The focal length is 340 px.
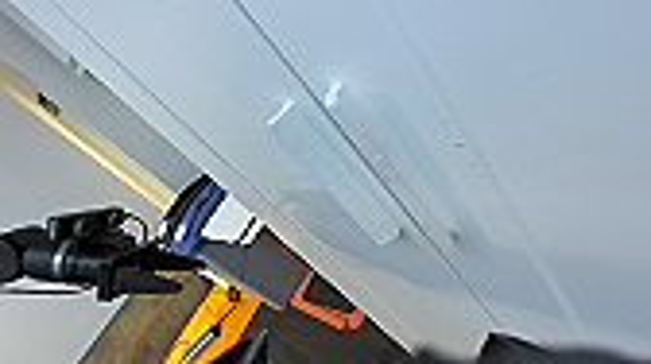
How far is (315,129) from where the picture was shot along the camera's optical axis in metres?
0.330

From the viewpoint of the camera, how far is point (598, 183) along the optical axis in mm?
203

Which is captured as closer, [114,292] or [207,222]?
[114,292]

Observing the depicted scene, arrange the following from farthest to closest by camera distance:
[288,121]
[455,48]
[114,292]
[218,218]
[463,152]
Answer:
1. [218,218]
2. [114,292]
3. [288,121]
4. [463,152]
5. [455,48]

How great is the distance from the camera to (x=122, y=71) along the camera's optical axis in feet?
1.526

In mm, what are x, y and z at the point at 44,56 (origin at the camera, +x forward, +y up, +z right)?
(1516, 584, -1228)

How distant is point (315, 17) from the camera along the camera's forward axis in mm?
233

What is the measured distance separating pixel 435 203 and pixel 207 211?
1356 mm

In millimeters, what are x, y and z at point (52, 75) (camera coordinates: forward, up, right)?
(1544, 506, -1215)

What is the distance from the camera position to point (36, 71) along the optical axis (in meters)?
1.515

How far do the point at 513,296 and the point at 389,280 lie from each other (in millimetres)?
216

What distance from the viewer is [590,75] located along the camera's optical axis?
6.22 inches

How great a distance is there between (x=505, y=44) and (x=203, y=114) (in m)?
0.366

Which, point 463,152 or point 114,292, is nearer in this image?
point 463,152

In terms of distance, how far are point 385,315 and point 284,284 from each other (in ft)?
3.215

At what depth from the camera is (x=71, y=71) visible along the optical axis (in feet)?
5.133

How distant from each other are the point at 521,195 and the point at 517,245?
0.242ft

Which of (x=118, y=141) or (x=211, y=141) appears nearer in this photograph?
(x=211, y=141)

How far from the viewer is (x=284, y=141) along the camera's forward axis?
0.329 meters

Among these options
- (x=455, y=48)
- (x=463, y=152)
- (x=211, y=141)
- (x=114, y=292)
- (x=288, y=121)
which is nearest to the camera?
(x=455, y=48)

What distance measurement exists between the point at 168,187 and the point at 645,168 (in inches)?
77.69

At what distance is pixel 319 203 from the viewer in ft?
1.558

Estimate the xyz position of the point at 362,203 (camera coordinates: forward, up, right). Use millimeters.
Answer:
(370, -20, 50)
